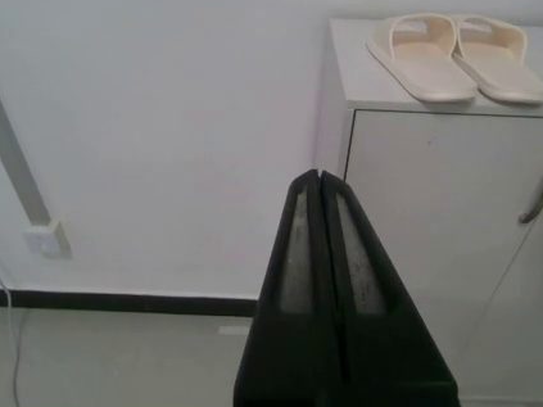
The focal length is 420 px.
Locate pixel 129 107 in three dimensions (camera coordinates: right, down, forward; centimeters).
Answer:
(-21.6, -14.6, 64.2)

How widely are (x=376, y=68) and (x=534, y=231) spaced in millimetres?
256

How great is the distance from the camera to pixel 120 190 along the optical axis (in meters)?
0.742

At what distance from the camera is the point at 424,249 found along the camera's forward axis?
474 millimetres

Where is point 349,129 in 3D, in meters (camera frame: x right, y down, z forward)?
(0.070, -0.067, 0.376)

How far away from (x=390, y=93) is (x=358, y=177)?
8.5 cm

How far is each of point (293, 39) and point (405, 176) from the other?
11.04 inches

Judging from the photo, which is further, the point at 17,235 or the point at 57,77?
the point at 17,235

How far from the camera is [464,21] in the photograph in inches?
16.31

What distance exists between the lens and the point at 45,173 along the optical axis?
72.2cm

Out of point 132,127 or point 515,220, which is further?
point 132,127

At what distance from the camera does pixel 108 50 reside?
0.592 m

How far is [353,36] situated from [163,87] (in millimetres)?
287

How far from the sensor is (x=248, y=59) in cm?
59.6

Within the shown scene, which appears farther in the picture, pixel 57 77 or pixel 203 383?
pixel 203 383

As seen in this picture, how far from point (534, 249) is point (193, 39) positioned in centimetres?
51.0

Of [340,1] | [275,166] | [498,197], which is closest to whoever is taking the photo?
[498,197]

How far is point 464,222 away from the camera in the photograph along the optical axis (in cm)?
44.9

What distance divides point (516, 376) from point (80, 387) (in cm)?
79.9

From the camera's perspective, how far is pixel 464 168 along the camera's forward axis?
0.405 m

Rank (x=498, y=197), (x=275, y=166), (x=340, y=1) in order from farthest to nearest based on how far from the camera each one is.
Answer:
(x=275, y=166) > (x=340, y=1) > (x=498, y=197)

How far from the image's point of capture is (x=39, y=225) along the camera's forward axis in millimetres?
780

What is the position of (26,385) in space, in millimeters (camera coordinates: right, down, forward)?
(-480, 357, 830)
